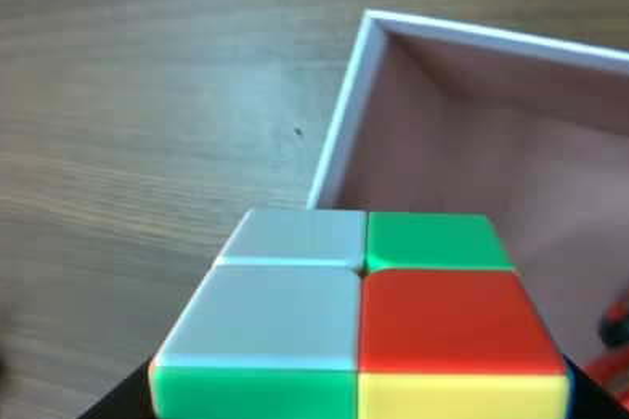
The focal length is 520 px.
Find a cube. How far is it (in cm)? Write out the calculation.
Position in the image: (414, 240)
Edges: (368, 242), (499, 240)
Size in pixels = sqrt((499 - 368)^2 + (242 - 240)^2) = 131 px
Physical size: about 2.4 cm
Distance from the camera = focal length * physical size / size in pixels = 520 * 2.4 / 131 = 9.5 cm
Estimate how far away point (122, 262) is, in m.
0.286
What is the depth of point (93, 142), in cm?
30.6
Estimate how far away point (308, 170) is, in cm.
25.3
